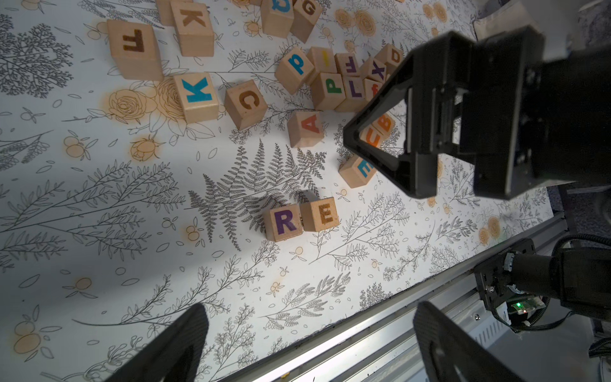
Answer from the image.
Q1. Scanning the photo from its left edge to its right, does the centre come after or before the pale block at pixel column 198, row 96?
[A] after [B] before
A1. [A]

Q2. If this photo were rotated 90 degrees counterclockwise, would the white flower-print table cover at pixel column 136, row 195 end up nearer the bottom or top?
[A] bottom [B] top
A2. [A]

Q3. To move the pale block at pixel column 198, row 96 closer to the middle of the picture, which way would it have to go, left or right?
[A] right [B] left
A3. [A]

